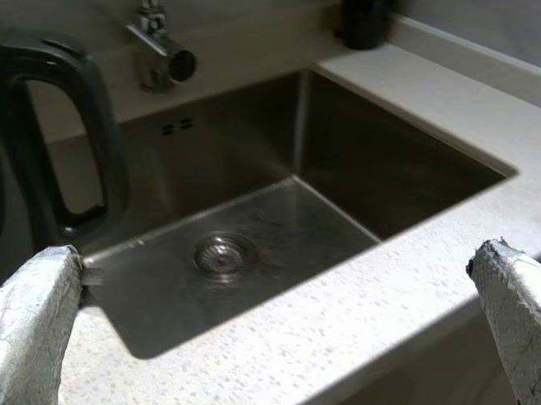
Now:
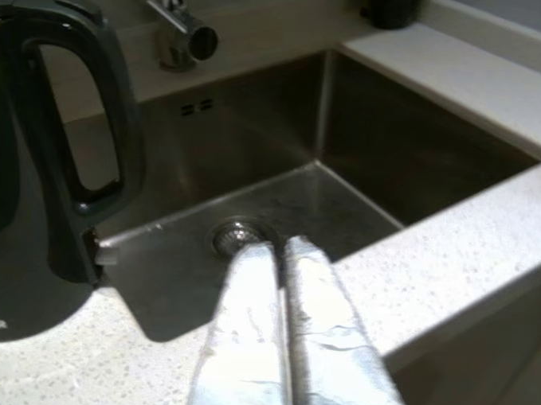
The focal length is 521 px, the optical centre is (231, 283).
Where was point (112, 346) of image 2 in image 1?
[99, 364]
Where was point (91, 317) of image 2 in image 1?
[77, 336]
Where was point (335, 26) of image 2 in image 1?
[309, 46]
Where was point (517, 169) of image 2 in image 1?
[484, 185]
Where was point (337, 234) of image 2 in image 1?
[315, 248]
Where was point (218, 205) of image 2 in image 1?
[199, 221]
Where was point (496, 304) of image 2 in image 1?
[465, 315]
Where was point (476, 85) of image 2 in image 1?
[445, 104]
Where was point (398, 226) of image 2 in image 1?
[375, 240]
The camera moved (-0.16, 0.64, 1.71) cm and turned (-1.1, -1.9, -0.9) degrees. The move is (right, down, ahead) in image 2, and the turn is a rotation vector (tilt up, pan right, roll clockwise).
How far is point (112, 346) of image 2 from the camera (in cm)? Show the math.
In image 1: (99, 364)
Lens distortion: small
With the camera's turn undone = (99, 364) rotated by (1.1, 1.9, 0.9) degrees = (116, 351)
Shift in y = 351 - 346 = 5 px, too small to triangulate
Estimated depth ~ 40.4 cm
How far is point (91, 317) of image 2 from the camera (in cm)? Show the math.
In image 1: (77, 336)
Lens distortion: small
With the camera's turn undone = (77, 336) rotated by (1.1, 1.9, 0.9) degrees = (95, 323)
Shift in y = 323 - 317 = 6 px, too small to triangulate
Estimated depth ~ 42.3 cm
